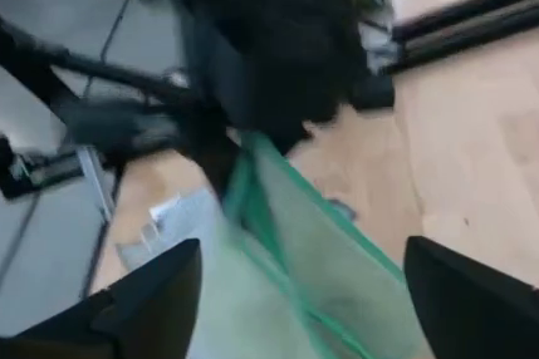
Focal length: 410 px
(1) left or right of the gripper, the towel seen at (327, 264)? Answer in JSON.
Solution: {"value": "right"}
(2) Report the towel seen at (327, 264)'s offset above or below the gripper's aim line in the gripper's own frame. Give it in centimeters. Answer in JSON. Positive means up.
Solution: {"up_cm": -6.2}
(3) By how much should the gripper move forward to bring its tips level with the towel seen at (327, 264)? Give it in centimeters. Answer in JSON.
Solution: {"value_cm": 9.5}
